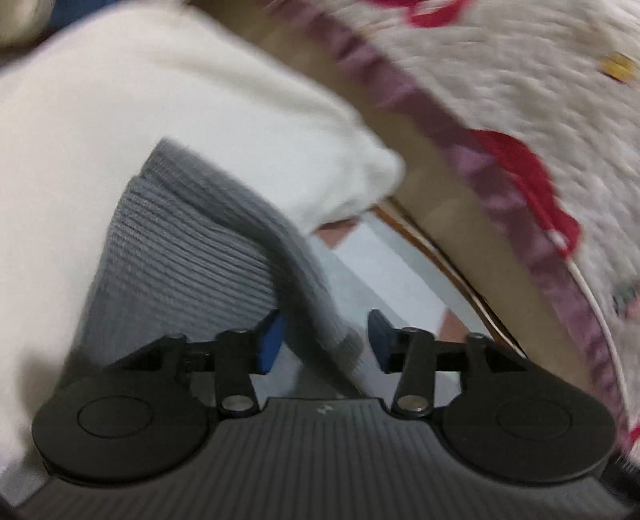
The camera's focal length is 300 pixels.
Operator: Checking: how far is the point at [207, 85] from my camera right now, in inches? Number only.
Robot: 6.0
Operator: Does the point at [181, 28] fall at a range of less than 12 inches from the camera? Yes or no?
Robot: Yes.
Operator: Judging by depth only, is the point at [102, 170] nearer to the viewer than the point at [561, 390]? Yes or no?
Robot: No.
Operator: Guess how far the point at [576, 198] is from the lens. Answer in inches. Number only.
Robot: 9.2
